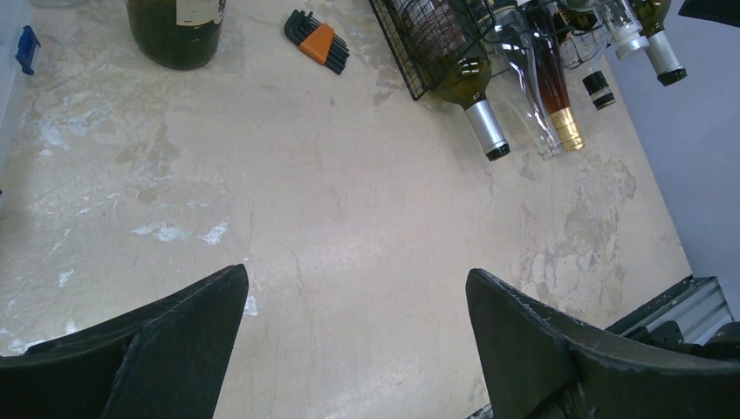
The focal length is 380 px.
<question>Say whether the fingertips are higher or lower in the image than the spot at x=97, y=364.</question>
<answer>higher</answer>
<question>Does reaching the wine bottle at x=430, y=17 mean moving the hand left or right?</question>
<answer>right</answer>
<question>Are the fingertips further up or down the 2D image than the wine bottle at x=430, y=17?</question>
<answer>down</answer>
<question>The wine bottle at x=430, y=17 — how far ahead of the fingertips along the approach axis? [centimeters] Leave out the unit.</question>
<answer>37.3</answer>
